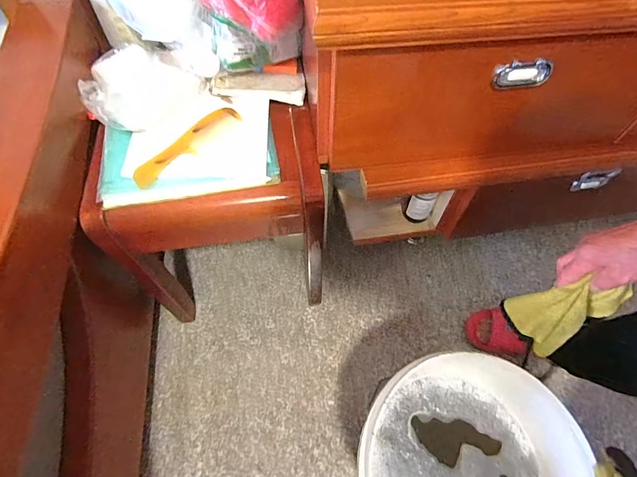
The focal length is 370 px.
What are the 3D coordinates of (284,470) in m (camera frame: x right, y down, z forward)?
(-0.062, 0.429, 0.704)

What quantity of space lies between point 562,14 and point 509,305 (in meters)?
0.357

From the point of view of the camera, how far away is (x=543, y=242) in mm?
910

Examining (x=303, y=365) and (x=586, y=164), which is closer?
(x=586, y=164)

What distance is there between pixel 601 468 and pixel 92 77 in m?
0.858

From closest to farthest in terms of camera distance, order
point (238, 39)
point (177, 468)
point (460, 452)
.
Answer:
point (238, 39) → point (460, 452) → point (177, 468)

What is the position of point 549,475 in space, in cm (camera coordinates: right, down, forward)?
(34.6, 35.3, 55.2)

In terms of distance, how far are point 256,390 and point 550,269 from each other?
29.30 inches

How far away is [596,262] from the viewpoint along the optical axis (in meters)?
0.402

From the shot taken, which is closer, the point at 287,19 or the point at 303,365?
the point at 287,19

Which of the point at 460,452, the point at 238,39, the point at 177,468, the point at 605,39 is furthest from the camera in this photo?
the point at 177,468

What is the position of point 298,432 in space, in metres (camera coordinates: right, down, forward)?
(-0.037, 0.376, 0.733)

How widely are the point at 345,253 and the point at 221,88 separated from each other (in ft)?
1.622

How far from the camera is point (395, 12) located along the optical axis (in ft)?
1.122

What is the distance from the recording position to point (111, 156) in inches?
19.63

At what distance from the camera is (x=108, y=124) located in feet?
1.635

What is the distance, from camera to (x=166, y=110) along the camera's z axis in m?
0.533

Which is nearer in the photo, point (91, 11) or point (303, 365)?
point (91, 11)

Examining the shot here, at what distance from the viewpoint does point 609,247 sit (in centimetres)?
38.9

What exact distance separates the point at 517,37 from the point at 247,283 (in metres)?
0.706

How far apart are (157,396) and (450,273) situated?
70.2 cm

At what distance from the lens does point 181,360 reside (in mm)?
796

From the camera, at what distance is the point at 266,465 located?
2.323 ft
